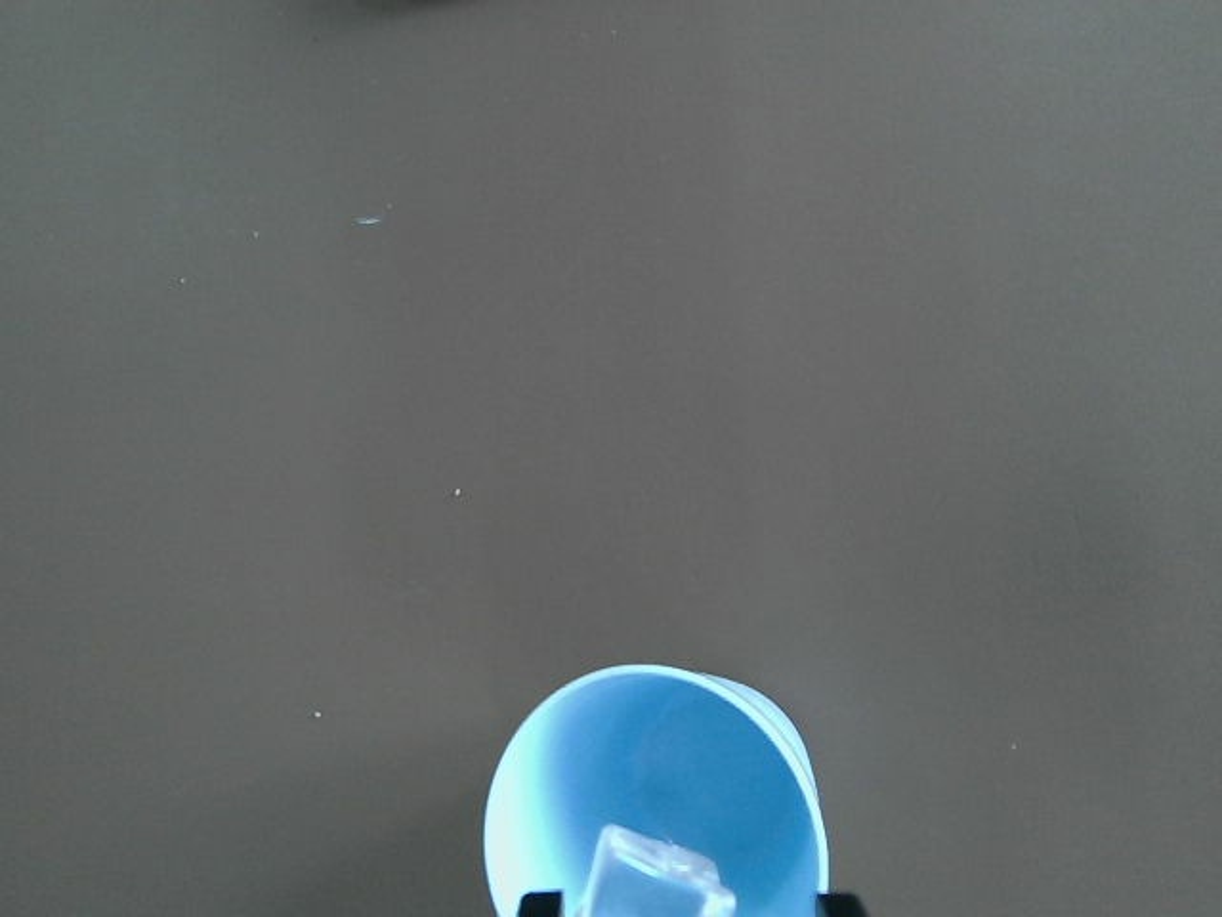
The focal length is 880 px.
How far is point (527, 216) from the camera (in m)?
0.315
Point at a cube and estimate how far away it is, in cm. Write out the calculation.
Location: (653, 885)
Endpoints: (590, 871), (716, 871)
Apparent size = 716 - 590 = 126 px
True size ~ 2.3 cm
Depth = focal length * true size / apparent size = 880 * 2.3 / 126 = 16.1 cm
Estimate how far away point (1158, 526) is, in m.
0.243
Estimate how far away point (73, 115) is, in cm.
39.0
